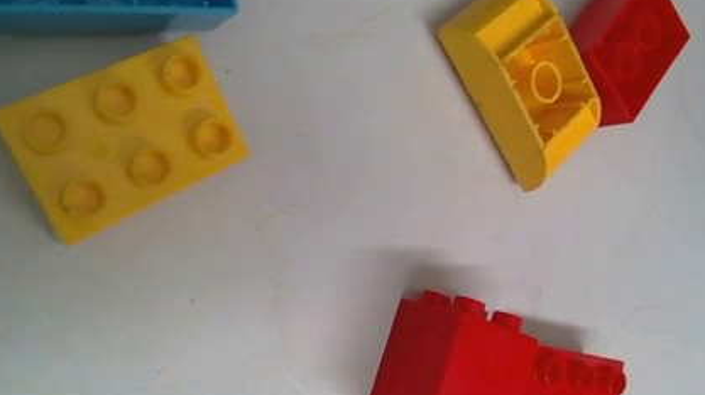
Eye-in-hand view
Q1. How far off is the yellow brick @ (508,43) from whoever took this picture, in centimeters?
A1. 20.5 cm

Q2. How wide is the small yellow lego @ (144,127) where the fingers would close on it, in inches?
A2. 1.2 in

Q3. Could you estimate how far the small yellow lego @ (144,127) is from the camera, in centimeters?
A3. 15.1 cm

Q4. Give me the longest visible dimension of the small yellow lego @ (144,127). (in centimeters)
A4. 4.7 cm

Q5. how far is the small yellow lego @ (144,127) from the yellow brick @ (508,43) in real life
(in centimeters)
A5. 11.5 cm

